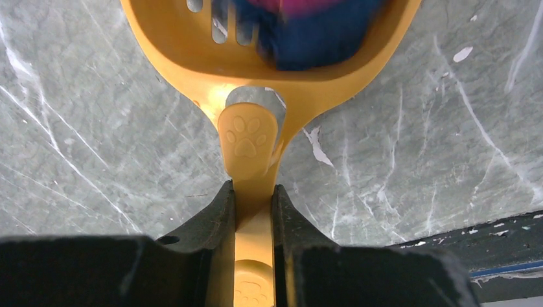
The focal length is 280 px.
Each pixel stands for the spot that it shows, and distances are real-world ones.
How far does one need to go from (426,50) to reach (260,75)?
0.08 m

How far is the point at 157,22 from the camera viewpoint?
106 mm

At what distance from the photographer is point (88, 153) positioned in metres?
0.20

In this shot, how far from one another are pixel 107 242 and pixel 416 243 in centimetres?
24.1

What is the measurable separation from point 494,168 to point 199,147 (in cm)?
18.2

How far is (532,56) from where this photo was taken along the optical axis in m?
0.12

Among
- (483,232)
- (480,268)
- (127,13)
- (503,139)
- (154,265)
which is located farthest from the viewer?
(480,268)

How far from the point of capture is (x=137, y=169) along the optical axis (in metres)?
0.21

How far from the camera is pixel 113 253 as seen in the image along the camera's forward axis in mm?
37

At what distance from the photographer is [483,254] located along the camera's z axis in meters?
0.22

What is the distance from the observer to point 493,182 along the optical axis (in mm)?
174

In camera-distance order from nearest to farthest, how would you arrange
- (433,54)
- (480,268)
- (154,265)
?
(154,265) < (433,54) < (480,268)

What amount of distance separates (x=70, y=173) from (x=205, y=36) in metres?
0.18

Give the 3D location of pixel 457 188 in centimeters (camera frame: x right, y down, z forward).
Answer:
(12.1, 2.2, 18.0)

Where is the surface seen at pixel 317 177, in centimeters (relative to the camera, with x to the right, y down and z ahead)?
(3.1, 1.6, 18.9)

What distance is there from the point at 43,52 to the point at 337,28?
158 mm

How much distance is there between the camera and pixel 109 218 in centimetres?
25.7

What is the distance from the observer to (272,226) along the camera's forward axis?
11.6 cm

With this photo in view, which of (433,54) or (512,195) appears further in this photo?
(512,195)

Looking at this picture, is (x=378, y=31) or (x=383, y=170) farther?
(x=383, y=170)

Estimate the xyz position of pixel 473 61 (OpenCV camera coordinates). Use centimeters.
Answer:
(9.4, -4.3, 12.9)

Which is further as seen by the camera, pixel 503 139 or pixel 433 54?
pixel 503 139

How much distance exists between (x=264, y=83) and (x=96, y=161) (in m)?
0.17
